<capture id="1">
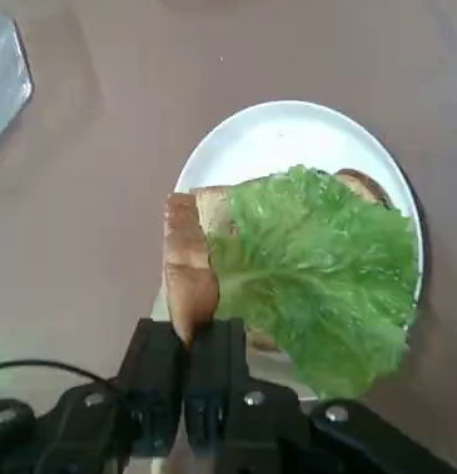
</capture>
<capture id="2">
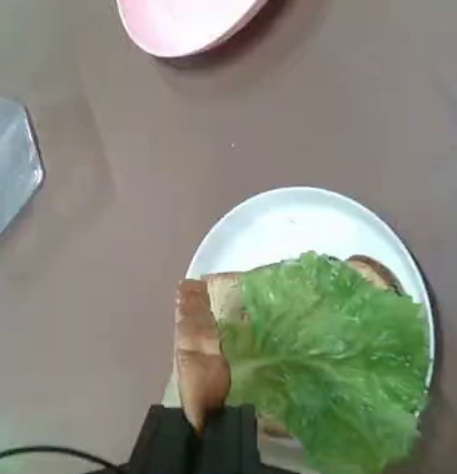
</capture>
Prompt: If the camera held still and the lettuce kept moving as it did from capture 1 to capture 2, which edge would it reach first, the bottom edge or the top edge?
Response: the bottom edge

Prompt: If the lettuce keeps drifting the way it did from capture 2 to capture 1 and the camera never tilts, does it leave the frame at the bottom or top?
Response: top

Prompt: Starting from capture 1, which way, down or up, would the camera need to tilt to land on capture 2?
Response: up

